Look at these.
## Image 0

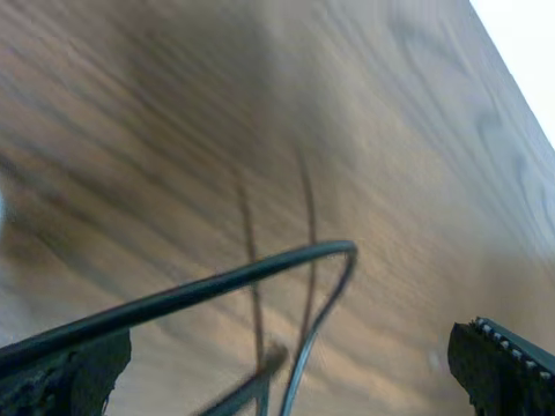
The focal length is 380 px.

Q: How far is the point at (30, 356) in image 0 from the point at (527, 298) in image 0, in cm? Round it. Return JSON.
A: {"estimate_cm": 47}
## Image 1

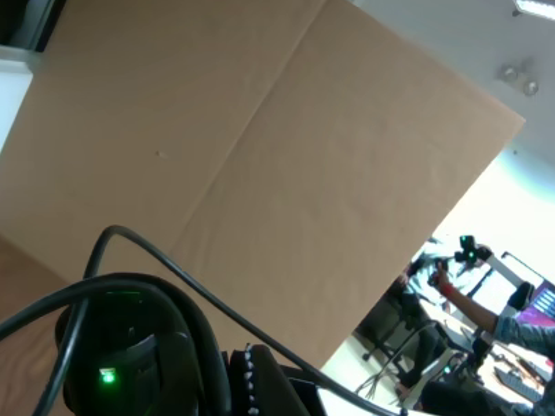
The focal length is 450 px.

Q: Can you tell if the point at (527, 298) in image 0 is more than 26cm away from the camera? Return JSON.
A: {"estimate": true}
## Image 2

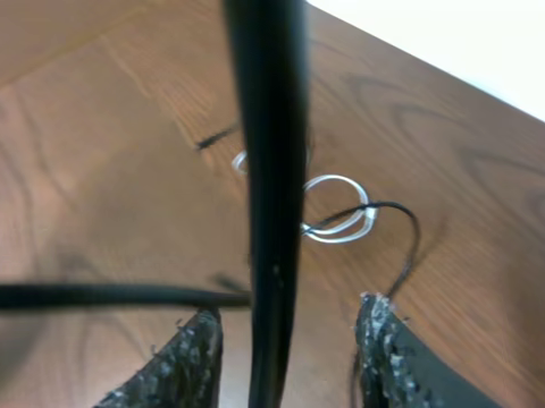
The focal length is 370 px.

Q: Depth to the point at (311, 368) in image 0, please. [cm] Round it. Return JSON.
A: {"estimate_cm": 22}
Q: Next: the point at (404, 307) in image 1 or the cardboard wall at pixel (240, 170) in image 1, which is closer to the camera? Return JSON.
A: {"estimate": "cardboard wall at pixel (240, 170) in image 1"}
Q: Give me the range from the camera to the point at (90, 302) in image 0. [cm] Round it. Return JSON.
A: {"estimate_cm": 15}
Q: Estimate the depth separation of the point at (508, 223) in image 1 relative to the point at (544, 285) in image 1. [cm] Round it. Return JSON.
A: {"estimate_cm": 123}
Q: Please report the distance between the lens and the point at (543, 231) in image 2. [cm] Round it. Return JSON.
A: {"estimate_cm": 37}
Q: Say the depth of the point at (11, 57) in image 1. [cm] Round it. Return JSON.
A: {"estimate_cm": 77}
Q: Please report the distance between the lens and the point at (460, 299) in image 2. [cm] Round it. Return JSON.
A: {"estimate_cm": 35}
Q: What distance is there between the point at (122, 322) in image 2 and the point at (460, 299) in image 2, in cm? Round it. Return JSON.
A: {"estimate_cm": 36}
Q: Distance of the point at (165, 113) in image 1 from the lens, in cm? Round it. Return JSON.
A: {"estimate_cm": 83}
